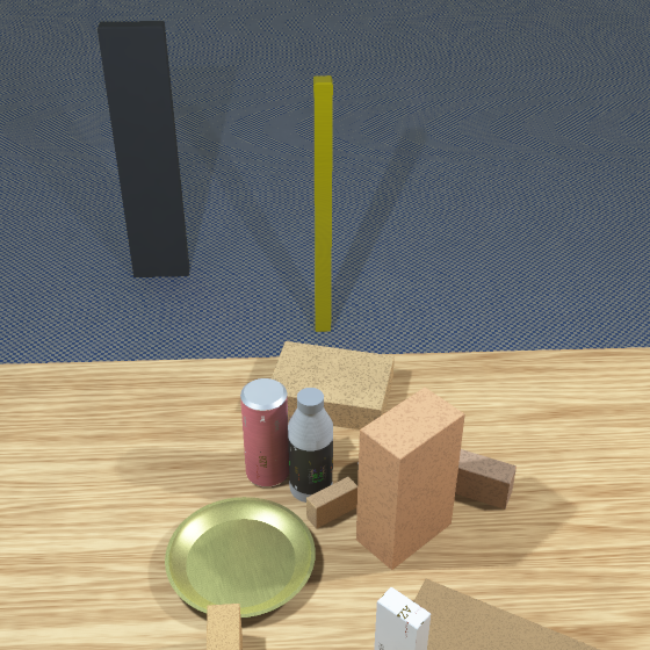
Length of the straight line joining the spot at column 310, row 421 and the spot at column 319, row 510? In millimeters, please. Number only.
105
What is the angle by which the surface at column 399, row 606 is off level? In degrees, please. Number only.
1
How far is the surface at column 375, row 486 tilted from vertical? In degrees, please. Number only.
0
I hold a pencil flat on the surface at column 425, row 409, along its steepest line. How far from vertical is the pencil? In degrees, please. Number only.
90
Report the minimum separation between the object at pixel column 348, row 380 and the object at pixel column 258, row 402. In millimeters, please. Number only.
69
